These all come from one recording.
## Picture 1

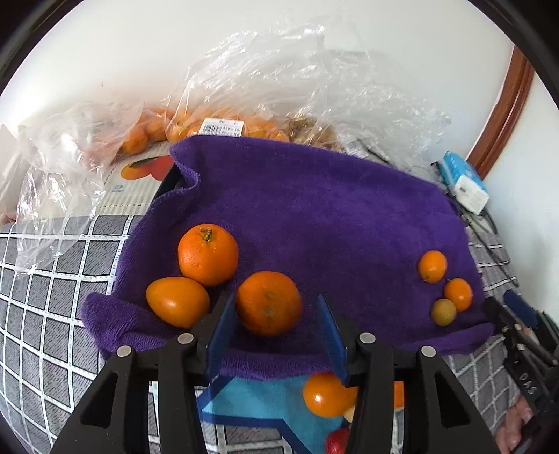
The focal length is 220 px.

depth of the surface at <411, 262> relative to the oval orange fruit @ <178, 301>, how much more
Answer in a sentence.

The depth of the surface at <411, 262> minus the depth of the oval orange fruit @ <178, 301> comes out to 77 mm.

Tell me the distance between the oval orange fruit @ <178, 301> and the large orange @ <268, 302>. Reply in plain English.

Straight-line distance, the oval orange fruit @ <178, 301> to the large orange @ <268, 302>: 53 mm.

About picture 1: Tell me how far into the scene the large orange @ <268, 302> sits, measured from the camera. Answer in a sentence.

Along the camera's viewing axis, the large orange @ <268, 302> is 117 mm out.

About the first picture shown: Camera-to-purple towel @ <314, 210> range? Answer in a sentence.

The distance between the lens and the purple towel @ <314, 210> is 206 mm.

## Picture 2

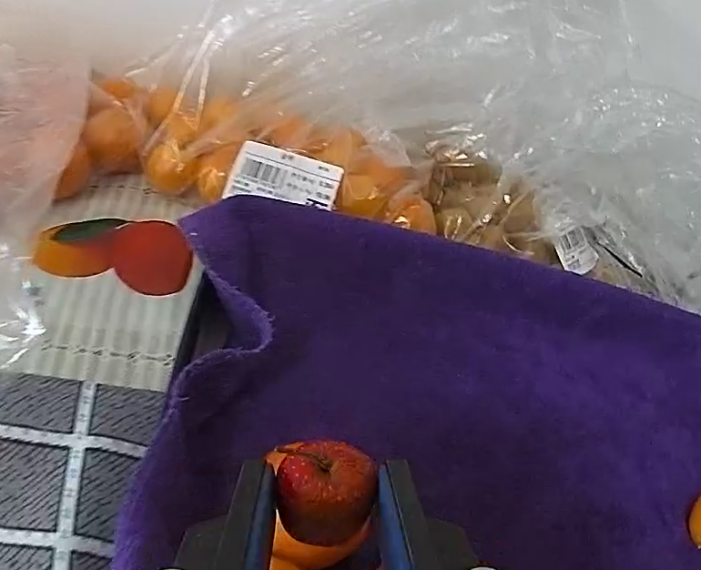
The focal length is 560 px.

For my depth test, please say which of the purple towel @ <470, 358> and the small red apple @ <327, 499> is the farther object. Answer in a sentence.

Between the purple towel @ <470, 358> and the small red apple @ <327, 499>, the more distant from the lens is the purple towel.

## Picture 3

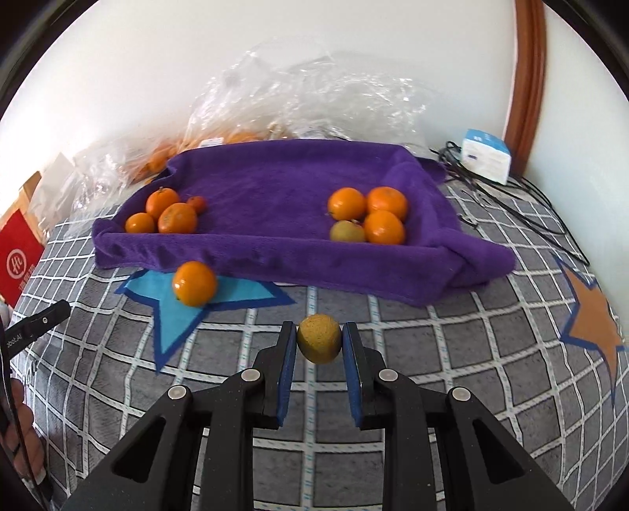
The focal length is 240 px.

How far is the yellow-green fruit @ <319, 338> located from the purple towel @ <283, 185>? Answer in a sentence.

The distance of the yellow-green fruit @ <319, 338> from the purple towel @ <283, 185> is about 211 mm.

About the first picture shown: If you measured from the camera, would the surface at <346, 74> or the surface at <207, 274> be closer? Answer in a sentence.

Comparing the surface at <346, 74> with the surface at <207, 274>, the nearer to the camera is the surface at <207, 274>.

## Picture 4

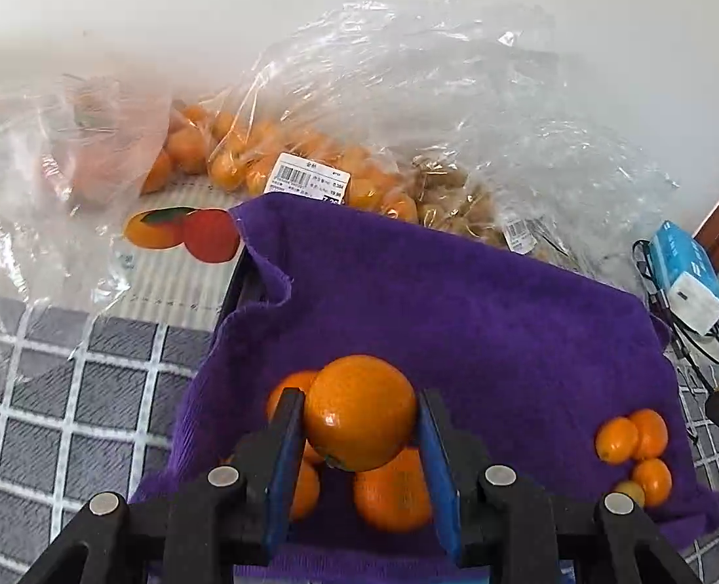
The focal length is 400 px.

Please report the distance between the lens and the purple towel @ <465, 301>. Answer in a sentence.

The purple towel @ <465, 301> lies at roughly 278 mm from the camera.

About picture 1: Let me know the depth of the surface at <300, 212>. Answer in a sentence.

The camera is separated from the surface at <300, 212> by 200 mm.

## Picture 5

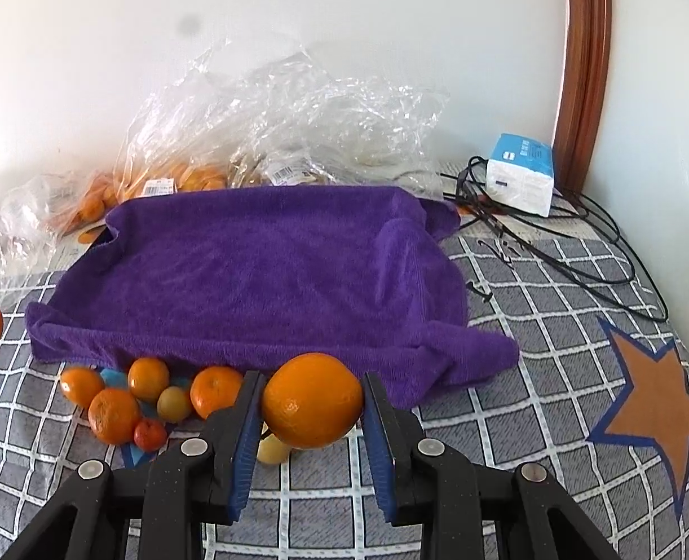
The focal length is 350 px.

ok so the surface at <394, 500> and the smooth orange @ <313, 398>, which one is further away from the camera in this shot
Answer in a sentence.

Ranking the surface at <394, 500> and the smooth orange @ <313, 398> by depth, the farther comes out as the smooth orange @ <313, 398>.

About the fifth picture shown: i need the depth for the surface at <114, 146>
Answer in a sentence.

From where the picture was taken, the surface at <114, 146> is about 443 mm away.

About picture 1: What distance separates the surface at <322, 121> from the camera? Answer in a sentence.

The camera is separated from the surface at <322, 121> by 250 mm.

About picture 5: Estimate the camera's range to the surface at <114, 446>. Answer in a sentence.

From the lens, the surface at <114, 446> is about 185 mm away.

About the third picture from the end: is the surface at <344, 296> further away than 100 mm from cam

yes

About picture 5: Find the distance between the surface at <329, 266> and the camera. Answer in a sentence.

From where the picture was taken, the surface at <329, 266> is about 312 mm away.

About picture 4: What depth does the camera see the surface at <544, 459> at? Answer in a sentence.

Seen from the camera, the surface at <544, 459> lies at a depth of 214 mm.

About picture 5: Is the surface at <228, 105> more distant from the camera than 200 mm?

yes

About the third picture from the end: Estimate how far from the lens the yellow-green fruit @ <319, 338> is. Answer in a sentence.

The estimated depth of the yellow-green fruit @ <319, 338> from the camera is 108 mm.

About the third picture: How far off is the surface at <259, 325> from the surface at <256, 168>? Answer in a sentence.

The Euclidean distance from the surface at <256, 168> to the surface at <259, 325> measures 233 mm.

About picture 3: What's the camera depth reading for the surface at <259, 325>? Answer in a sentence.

The camera is separated from the surface at <259, 325> by 157 mm.

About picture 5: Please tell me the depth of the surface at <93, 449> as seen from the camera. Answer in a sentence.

The surface at <93, 449> has a depth from the camera of 179 mm.

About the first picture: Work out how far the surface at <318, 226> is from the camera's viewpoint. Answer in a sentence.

Seen from the camera, the surface at <318, 226> lies at a depth of 195 mm.

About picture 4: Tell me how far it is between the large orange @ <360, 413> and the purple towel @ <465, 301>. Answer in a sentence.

From the large orange @ <360, 413> to the purple towel @ <465, 301> it is 192 mm.

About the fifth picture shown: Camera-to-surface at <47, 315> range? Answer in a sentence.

The distance from the camera to the surface at <47, 315> is 223 mm.

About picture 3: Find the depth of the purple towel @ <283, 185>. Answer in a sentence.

From the lens, the purple towel @ <283, 185> is about 270 mm away.

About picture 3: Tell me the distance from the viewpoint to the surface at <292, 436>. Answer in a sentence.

From the look of it, the surface at <292, 436> is 107 mm from the camera.

